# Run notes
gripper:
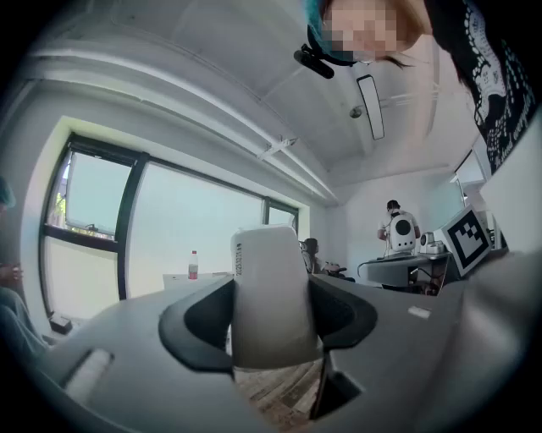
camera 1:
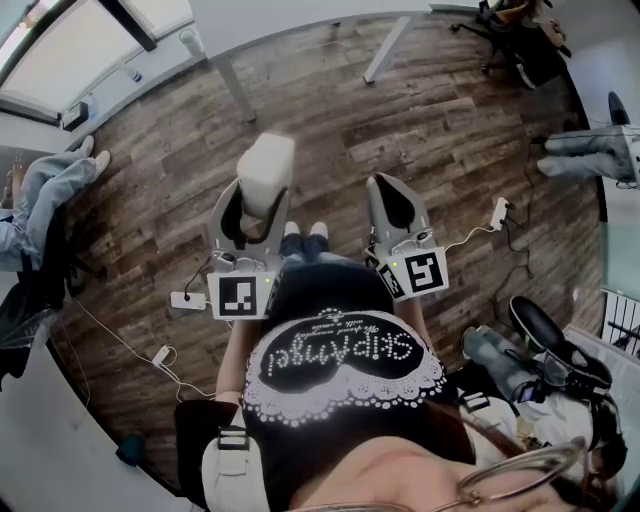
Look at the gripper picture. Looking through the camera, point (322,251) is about 9 feet away.
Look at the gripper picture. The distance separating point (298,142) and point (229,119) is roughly 6 feet.
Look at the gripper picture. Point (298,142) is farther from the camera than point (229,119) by 5 feet.
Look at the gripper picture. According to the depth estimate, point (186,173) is 4 feet from the camera.
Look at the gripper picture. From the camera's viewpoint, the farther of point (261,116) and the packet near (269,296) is point (261,116).
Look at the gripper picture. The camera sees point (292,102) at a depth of 6 feet.
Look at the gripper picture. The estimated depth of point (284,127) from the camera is 7 feet.
